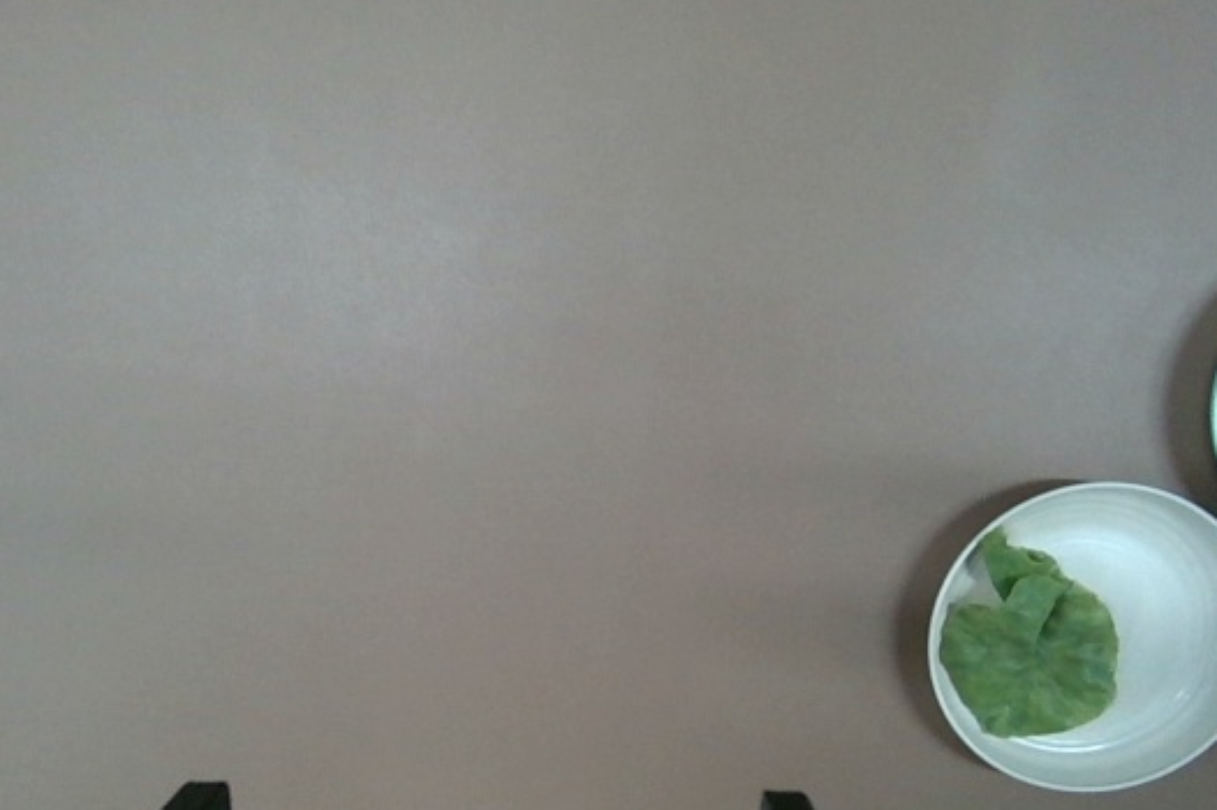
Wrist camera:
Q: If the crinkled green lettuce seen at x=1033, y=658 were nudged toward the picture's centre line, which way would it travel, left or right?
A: Left
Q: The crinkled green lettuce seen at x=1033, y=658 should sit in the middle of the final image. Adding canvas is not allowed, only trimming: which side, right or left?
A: Left
